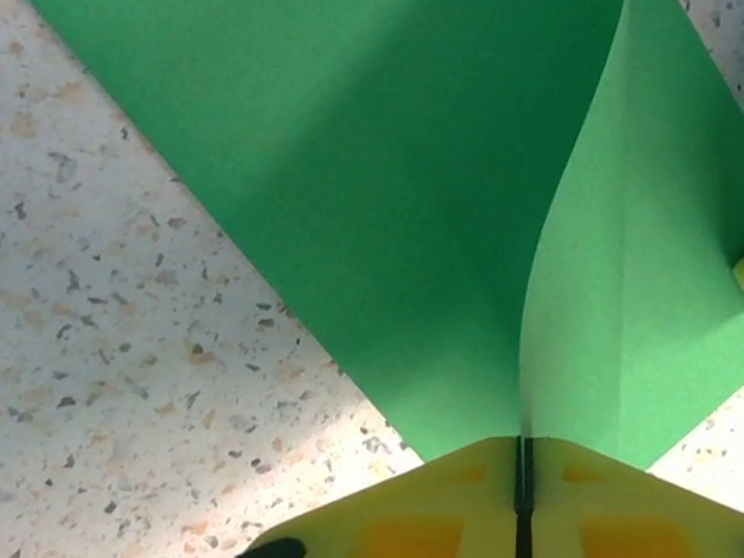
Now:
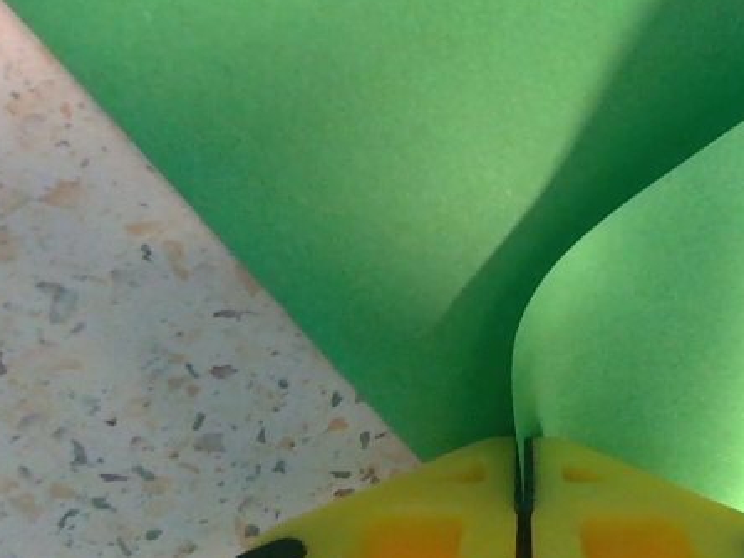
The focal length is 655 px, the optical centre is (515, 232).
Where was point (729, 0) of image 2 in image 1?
out of view
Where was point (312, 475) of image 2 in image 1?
[242, 306]
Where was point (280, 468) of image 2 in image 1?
[218, 299]
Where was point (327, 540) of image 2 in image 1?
on the gripper
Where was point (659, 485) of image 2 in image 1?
on the gripper
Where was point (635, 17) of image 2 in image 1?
out of view
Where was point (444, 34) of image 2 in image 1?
out of view
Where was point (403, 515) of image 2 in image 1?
on the gripper
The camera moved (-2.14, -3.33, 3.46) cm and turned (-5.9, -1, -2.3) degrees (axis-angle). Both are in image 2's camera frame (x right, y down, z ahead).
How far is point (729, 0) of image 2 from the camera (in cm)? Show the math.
In image 1: out of view, so can't triangulate
Depth ≈ 8.5 cm
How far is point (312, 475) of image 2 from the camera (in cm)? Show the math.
In image 1: (242, 306)
Lens distortion: small
Corrected for the turn = (242, 306) rotated by (5.9, 1, 2.3) degrees = (255, 227)
Shift in y = 227 - 475 = -248 px
Pixels from centre = 227 - 232 = -5 px
Depth = (focal length · move down - pixels from centre · move ahead) / shift = (655 · (-3.33) - (-5) · 3.46) / (-248) = (-2181.15 - (-17.3)) / (-248) = -2163.85 / (-248) = 8.7 cm
